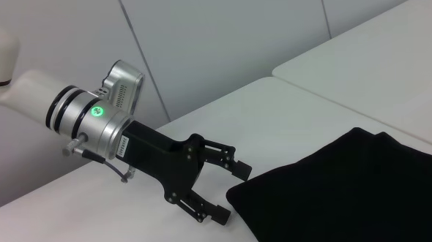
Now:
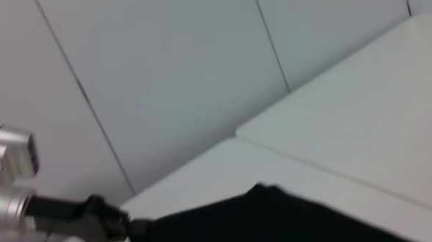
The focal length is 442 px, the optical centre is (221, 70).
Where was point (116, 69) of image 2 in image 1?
[160, 4]
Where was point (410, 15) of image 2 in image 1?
out of view
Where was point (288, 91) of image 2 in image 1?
[330, 37]
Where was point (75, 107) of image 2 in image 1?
[120, 38]
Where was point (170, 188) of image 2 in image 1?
[206, 122]
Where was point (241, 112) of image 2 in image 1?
[280, 57]
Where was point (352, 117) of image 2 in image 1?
[395, 68]
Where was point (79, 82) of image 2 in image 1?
[124, 15]
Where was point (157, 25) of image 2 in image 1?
out of view
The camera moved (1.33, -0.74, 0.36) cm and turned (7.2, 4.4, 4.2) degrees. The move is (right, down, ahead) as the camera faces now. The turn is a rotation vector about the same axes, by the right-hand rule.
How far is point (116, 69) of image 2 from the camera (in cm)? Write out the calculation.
Match in image 1: (160, 4)
Lens distortion: small
With the camera's turn undone = (160, 4) rotated by (-7.2, -4.4, -4.2) degrees = (123, 65)
Parallax in x = 123 − 116 = 7 px, too small to triangulate
Estimated depth ≈ 83.4 cm
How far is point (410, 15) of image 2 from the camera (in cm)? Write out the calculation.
Match in image 1: out of view, so can't triangulate
Estimated depth ≈ 115.5 cm
